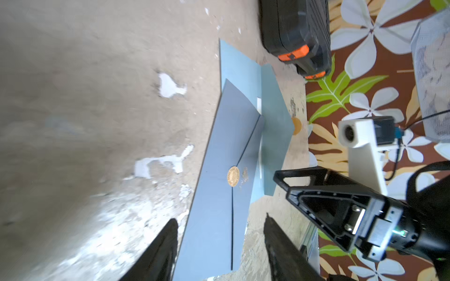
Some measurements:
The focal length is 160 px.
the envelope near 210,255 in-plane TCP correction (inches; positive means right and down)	-0.6, 4.4
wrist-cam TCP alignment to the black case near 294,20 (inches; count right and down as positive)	4.6, -5.2
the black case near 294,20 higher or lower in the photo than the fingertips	higher
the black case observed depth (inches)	10.1
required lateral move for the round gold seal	right
